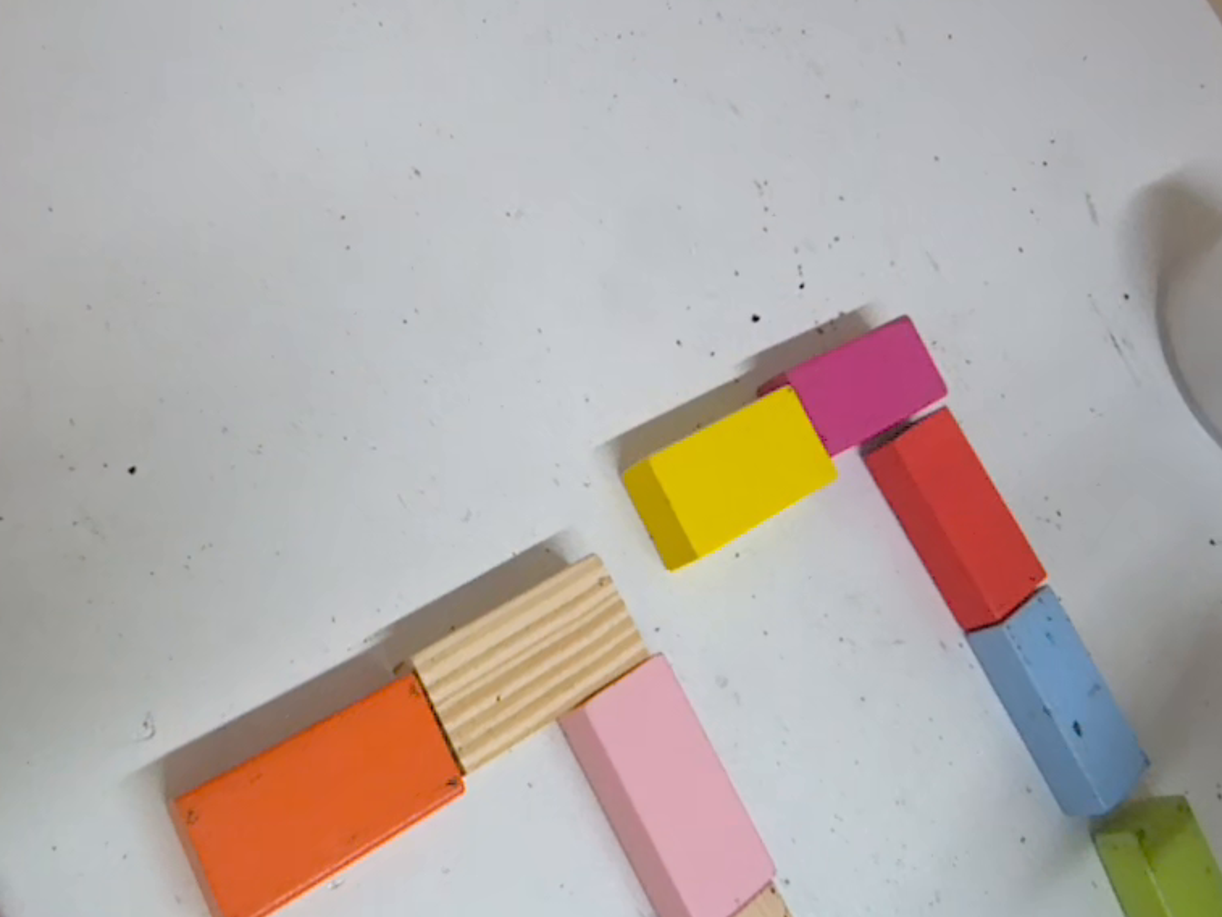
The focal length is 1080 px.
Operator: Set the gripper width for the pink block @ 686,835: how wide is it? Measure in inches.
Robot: 1.2
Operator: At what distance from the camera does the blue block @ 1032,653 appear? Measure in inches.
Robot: 13.0
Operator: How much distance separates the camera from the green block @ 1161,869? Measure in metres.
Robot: 0.325
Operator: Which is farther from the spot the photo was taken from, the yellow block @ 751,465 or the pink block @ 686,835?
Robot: yellow block
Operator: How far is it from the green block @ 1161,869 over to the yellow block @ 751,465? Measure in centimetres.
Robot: 17.2
